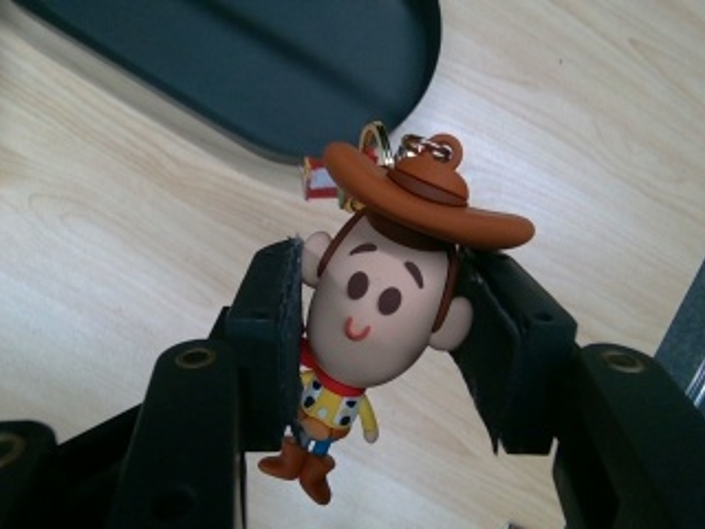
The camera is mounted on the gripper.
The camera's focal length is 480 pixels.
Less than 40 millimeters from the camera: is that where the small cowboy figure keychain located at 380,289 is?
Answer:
no
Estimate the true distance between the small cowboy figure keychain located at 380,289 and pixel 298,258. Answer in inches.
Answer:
~0.8 inches
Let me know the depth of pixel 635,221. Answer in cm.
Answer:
Somewhere near 32.9 centimeters.
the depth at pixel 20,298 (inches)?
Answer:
It's roughly 11.0 inches from the lens.
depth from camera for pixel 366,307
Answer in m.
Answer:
About 0.088 meters from the camera.
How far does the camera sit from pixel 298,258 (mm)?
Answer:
Approximately 98 millimeters.
